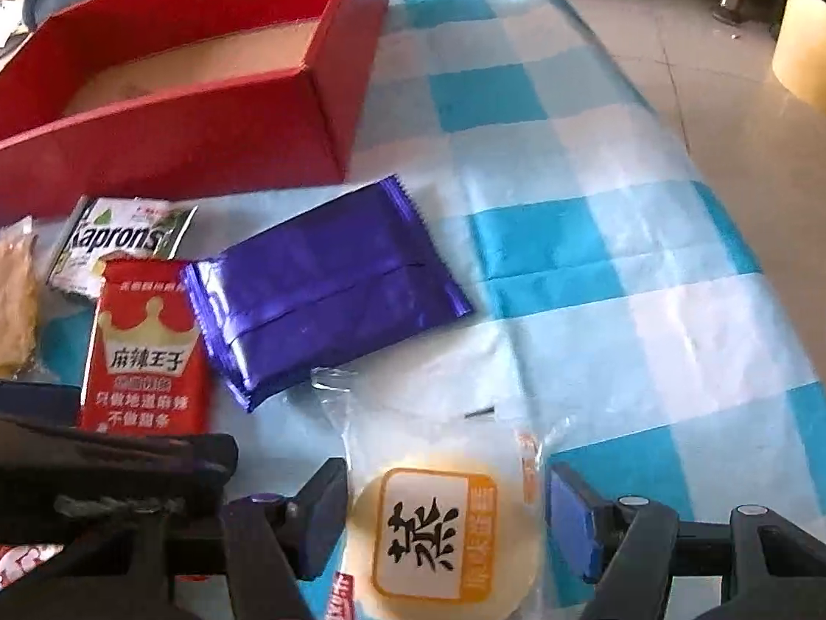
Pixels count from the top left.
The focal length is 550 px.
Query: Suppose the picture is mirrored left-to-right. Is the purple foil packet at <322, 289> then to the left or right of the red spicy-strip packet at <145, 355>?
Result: Left
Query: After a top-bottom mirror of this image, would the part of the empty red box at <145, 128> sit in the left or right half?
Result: Left
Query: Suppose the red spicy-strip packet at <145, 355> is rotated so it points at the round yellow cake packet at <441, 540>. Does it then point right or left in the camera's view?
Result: Right
